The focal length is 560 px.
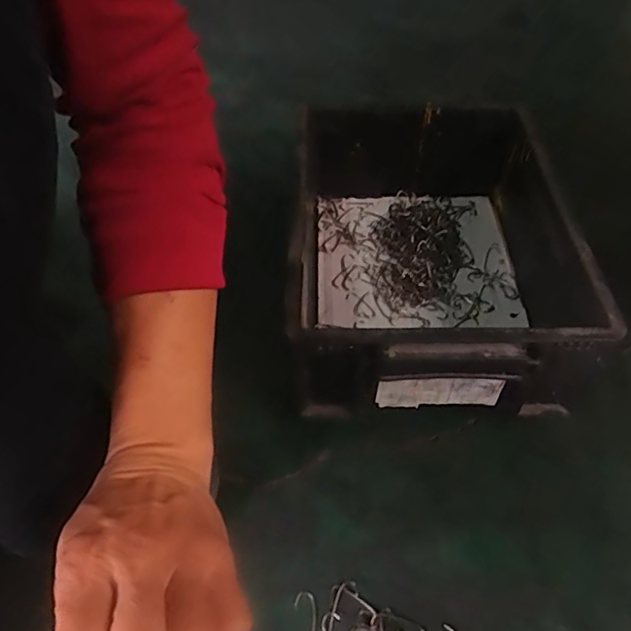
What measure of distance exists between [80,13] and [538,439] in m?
0.436

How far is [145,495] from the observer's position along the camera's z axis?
24.2cm

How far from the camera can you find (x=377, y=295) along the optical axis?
57.8 centimetres

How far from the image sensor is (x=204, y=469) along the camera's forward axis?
279 mm

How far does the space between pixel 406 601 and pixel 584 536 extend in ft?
0.512

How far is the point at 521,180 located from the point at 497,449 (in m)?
0.308

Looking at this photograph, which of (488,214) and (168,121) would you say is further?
(488,214)

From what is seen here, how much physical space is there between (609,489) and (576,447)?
0.042 metres

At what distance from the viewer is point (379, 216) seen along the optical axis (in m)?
0.656

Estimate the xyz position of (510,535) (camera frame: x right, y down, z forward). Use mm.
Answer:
(155, 174, 428)

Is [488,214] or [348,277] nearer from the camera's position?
[348,277]

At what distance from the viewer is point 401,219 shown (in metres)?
0.637

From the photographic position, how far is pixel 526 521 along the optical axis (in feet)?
1.427

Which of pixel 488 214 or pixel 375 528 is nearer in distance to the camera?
pixel 375 528

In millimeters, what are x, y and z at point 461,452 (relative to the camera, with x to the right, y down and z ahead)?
(126, 118, 468)

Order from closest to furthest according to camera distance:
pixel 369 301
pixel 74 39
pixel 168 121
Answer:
pixel 74 39 < pixel 168 121 < pixel 369 301

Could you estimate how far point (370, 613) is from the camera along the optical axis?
1.275ft

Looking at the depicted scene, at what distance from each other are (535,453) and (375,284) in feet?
0.758

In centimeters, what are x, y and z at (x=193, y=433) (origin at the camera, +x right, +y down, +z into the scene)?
(-6.1, 5.9, 27.8)

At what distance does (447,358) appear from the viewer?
401 millimetres

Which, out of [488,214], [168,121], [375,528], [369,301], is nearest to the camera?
[168,121]

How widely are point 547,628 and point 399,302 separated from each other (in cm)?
31.5

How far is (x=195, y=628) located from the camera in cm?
18.8
